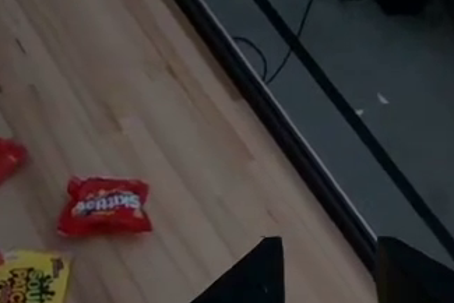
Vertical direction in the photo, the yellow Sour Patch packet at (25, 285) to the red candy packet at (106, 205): up.
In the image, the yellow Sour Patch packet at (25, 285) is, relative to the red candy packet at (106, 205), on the left.
